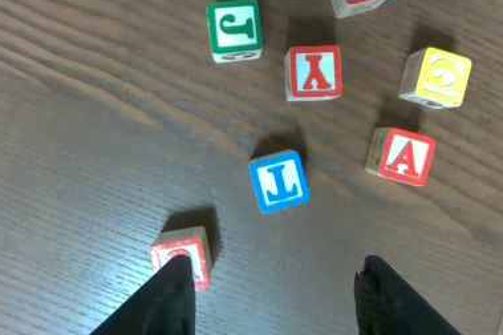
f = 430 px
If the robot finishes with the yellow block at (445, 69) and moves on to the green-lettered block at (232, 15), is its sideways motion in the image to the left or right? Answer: Left.
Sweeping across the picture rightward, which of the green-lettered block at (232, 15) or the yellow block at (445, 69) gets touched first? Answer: The green-lettered block.
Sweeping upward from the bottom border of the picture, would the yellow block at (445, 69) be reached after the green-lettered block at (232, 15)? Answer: No.
